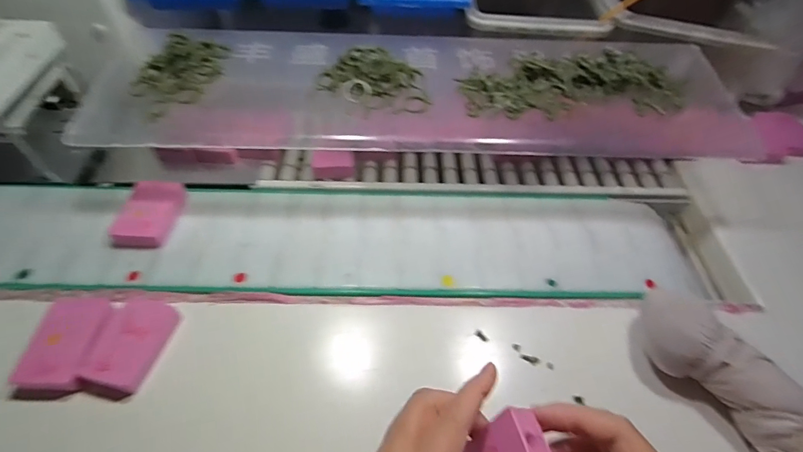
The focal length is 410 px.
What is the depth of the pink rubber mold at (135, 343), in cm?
32.8
